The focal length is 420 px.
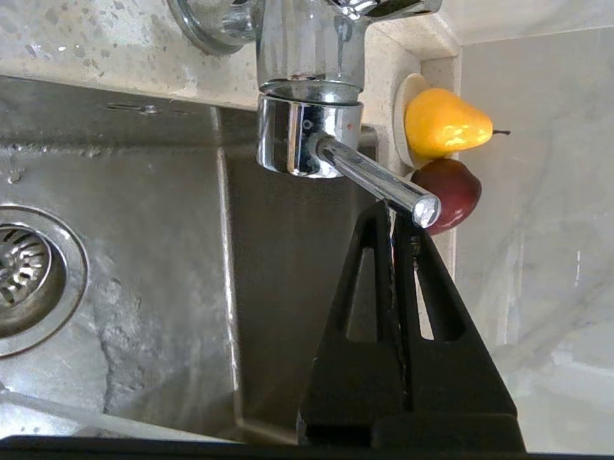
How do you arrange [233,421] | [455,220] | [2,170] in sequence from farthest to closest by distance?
[233,421]
[455,220]
[2,170]

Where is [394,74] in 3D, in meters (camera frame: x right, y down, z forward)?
(0.099, -0.173, 0.457)

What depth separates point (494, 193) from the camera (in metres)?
0.506

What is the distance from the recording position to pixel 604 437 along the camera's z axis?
1.549 ft

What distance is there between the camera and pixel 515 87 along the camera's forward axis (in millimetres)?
479

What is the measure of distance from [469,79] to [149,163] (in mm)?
391

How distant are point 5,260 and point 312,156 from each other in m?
0.315

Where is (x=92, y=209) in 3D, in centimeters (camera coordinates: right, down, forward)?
(-20.3, -2.0, 41.6)

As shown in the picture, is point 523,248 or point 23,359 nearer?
point 23,359

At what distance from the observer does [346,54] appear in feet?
0.583

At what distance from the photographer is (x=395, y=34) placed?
421 millimetres

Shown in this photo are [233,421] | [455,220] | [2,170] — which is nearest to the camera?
[2,170]

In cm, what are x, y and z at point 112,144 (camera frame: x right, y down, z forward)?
(-18.9, -8.4, 42.8)

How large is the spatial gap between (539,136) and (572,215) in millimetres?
103

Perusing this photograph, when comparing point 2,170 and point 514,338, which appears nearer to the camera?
point 2,170

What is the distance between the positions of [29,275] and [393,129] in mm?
378

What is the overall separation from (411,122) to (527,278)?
0.246 m

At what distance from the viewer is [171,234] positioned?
0.492 metres

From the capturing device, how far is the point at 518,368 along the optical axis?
0.519m

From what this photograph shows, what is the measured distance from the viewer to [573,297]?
1.556 feet

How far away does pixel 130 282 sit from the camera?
0.451 m

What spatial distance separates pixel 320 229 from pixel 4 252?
0.976 ft
